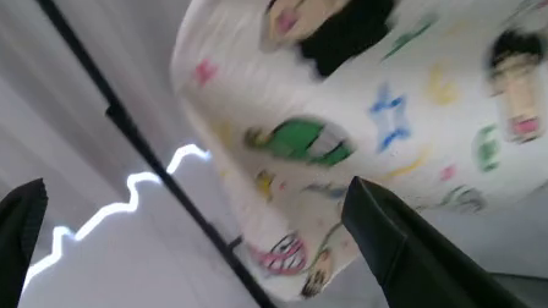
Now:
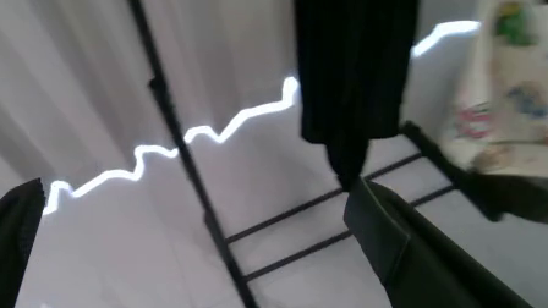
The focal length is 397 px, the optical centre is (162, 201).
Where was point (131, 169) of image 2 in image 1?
[126, 200]
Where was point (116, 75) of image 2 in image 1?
[88, 114]
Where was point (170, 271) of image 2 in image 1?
[182, 290]
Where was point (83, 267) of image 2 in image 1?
[98, 304]
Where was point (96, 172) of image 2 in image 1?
[92, 211]
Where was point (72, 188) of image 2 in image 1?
[73, 232]
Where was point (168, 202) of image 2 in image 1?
[166, 223]
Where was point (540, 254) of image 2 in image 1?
[536, 190]
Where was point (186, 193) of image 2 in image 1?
[181, 211]
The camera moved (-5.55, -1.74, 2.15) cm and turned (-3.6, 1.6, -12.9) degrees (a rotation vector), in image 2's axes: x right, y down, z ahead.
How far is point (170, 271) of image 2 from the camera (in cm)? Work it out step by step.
Same point in image 1: (182, 290)
Lens distortion: small
Without the rotation = (182, 290) rotated by (3.6, -1.6, 12.9) degrees = (153, 265)
Shift in x = 153 - 170 = -17 px
Pixels from centre = 153 - 162 = -9 px
Depth = (focal length · move right - pixels from centre · move ahead) / shift = (397 · (-5.55) - (-9) · 2.15) / (-17) = (-2203.35 - (-19.35)) / (-17) = -2184 / (-17) = 128.5 cm
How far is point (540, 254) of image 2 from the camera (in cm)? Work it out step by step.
Same point in image 1: (536, 190)
Lens distortion: too large to triangulate
Depth ≈ 101.9 cm
